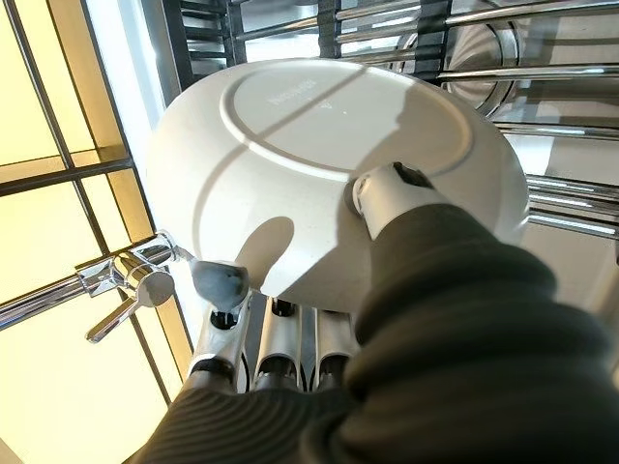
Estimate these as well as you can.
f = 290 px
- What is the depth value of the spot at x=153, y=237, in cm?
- Approx. 37.9 centimeters.
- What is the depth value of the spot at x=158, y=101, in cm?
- Approx. 30.1 centimeters.
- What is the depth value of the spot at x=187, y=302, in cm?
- Approx. 43.3 centimeters.
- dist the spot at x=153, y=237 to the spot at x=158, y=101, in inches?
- Approx. 6.5 inches.
